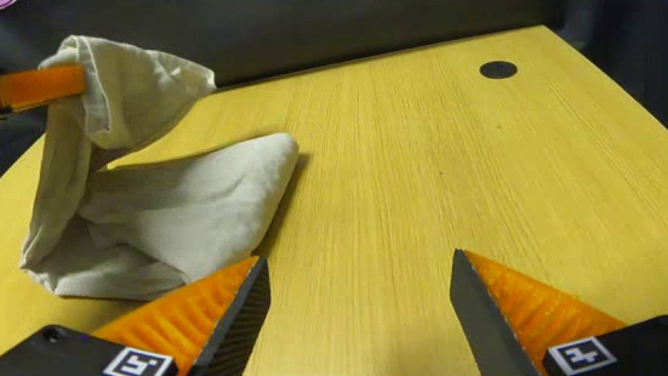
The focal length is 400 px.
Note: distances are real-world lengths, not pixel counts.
The spot at pixel (463, 118) and the spot at pixel (433, 85) sit about ten centimetres from each other.
In the comparison between the spot at pixel (433, 85) and the spot at pixel (68, 239), the closer to the camera is the spot at pixel (68, 239).
Seen from the camera, the spot at pixel (210, 215) lies at a depth of thirty-six centimetres.
The spot at pixel (463, 118) is at a depth of forty-five centimetres.
The spot at pixel (336, 188) is at a depth of forty-three centimetres.
Measured from the camera, the closer of the spot at pixel (572, 315) and the spot at pixel (621, 306) is the spot at pixel (572, 315).
